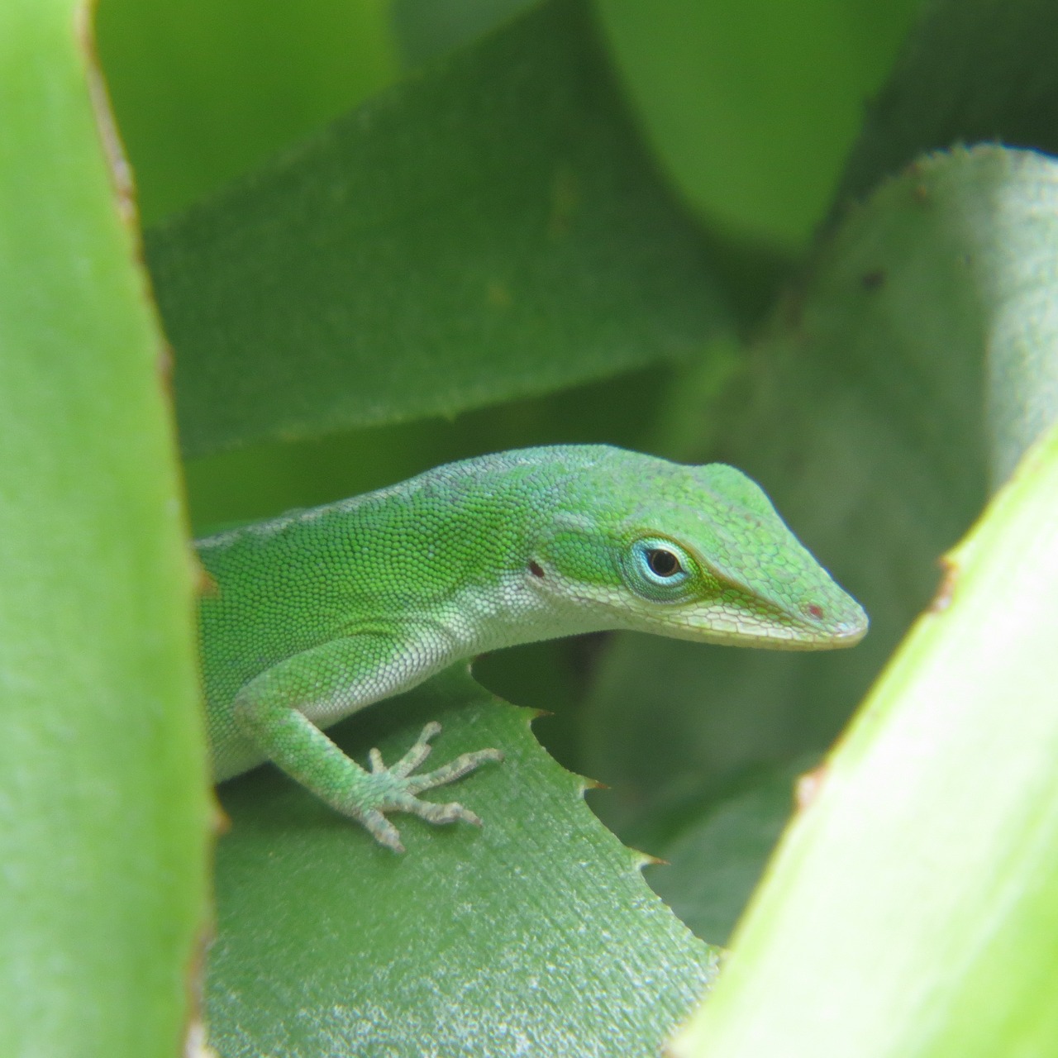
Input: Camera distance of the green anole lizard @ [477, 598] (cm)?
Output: The depth is 8.7 cm.
